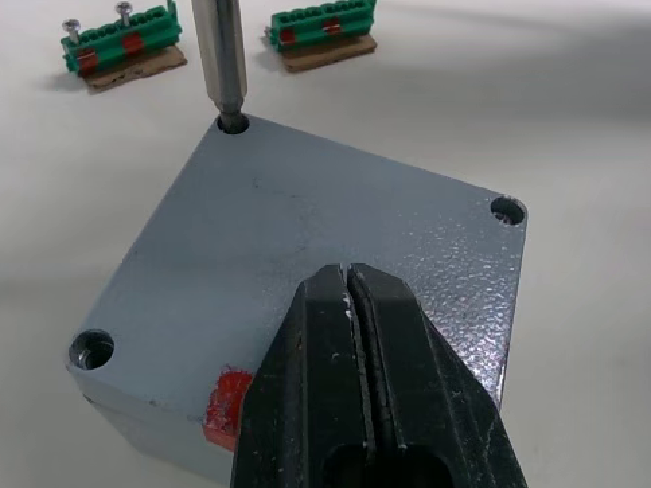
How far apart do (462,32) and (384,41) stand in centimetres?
4.2

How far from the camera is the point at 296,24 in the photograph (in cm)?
22.0

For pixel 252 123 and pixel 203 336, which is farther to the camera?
pixel 252 123

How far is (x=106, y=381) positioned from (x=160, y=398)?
0.033 ft

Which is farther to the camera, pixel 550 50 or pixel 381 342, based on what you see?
pixel 550 50

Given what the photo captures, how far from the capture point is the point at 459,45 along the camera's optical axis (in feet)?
0.827

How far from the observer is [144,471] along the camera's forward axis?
0.413ft

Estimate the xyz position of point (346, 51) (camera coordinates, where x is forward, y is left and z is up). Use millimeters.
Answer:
(233, -9, 85)

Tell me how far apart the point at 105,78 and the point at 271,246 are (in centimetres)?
13.7

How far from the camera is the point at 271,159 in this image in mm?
125

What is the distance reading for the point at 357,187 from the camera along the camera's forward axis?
0.399 feet

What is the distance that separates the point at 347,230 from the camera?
11.5 cm

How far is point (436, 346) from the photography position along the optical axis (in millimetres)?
76

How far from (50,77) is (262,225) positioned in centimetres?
14.6

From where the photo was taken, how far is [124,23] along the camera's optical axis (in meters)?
0.199

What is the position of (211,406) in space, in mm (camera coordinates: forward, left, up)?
(87, 19, -27)

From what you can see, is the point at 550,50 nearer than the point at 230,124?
No

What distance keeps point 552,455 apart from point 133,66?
0.655ft

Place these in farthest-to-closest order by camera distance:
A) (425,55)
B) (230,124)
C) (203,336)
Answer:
(425,55) > (230,124) > (203,336)

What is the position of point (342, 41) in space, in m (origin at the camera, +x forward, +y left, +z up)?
(0.236, -0.007, 0.091)

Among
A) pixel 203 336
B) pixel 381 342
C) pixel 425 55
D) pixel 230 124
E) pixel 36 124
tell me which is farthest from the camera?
pixel 425 55

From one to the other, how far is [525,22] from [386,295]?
23.9cm

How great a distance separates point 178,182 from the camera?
0.383ft
